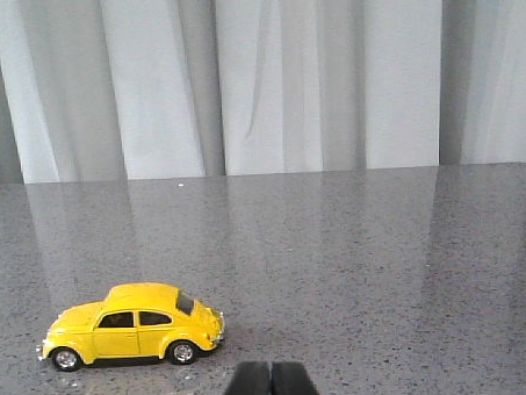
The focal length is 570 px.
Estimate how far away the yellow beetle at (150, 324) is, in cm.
34.1
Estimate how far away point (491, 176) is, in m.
0.691
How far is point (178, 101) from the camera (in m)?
0.703
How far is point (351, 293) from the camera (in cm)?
42.2
